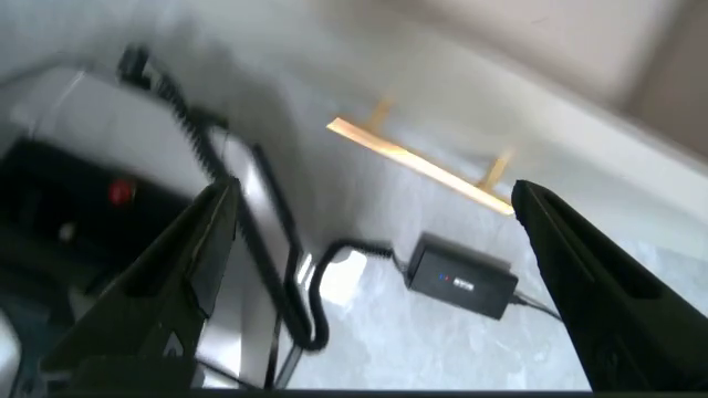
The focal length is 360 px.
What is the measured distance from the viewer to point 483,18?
30.6 cm

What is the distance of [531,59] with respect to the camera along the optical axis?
1.026 feet

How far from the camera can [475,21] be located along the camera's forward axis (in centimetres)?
30.7

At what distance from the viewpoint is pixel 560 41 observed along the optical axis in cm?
30.9

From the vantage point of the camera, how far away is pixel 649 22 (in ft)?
1.000

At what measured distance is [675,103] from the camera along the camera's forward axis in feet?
0.882

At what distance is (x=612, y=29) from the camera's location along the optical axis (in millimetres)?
307
